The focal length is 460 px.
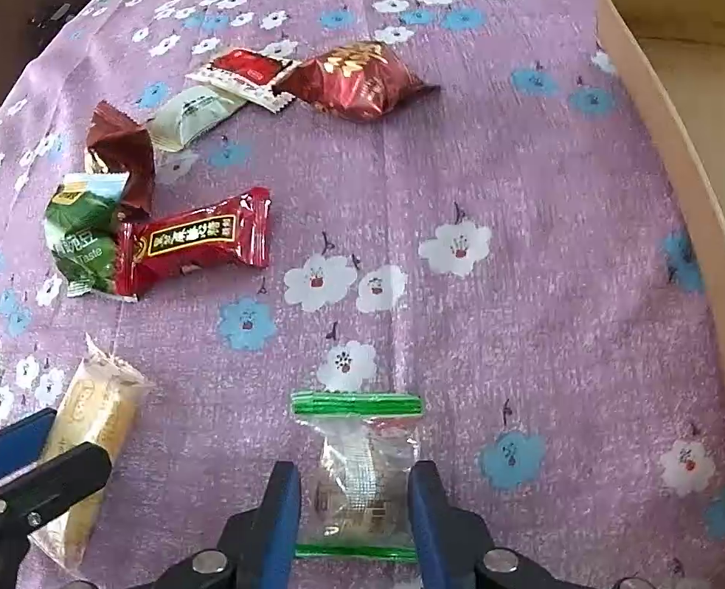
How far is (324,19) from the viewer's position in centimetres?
24.7

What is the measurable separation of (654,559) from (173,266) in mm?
202

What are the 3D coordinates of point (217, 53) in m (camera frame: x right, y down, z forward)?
(-0.093, -0.161, 0.258)

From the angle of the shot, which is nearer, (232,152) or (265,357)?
(265,357)

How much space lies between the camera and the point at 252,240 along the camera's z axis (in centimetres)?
17.0

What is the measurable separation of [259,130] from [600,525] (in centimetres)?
21.6

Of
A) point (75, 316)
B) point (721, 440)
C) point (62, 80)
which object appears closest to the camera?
point (721, 440)

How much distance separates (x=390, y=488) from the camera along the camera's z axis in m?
0.114

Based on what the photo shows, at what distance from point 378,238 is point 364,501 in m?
0.093

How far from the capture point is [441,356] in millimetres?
142

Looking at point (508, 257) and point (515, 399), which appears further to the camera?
point (508, 257)

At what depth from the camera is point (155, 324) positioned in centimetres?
17.3

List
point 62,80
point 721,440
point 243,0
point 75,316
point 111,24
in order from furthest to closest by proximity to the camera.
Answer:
point 111,24
point 62,80
point 243,0
point 75,316
point 721,440

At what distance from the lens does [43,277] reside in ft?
0.677

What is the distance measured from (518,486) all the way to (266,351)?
0.312 ft

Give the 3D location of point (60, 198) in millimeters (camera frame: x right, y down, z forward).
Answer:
(-136, -49, 171)

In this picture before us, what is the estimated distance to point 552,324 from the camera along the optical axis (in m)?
0.138

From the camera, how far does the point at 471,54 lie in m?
0.205

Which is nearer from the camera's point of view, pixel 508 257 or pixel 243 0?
pixel 508 257

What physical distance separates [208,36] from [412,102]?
7.09 inches

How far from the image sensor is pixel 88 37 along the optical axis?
350mm

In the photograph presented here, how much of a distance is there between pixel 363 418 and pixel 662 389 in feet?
0.318

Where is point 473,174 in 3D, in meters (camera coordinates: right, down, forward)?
(0.043, -0.048, 0.171)
